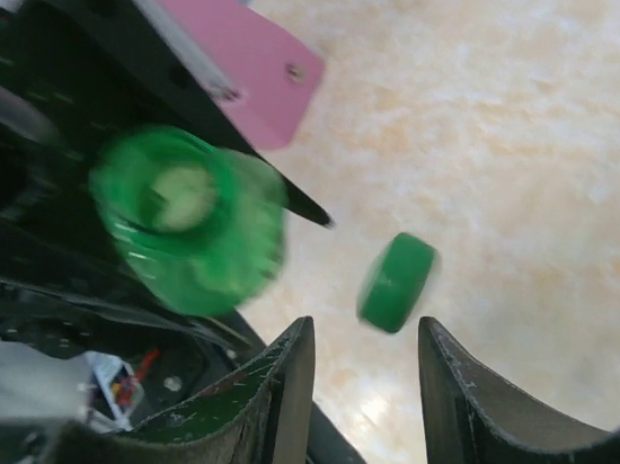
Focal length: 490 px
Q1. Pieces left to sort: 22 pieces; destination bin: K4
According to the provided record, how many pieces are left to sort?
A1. 22 pieces

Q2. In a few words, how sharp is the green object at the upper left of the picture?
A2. Noticeably blurred

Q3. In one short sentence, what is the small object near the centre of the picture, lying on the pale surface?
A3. It is a small green block-like or cylindrical piece.

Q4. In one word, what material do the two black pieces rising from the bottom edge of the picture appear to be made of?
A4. Plastic

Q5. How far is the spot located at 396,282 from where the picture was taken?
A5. 14 centimetres

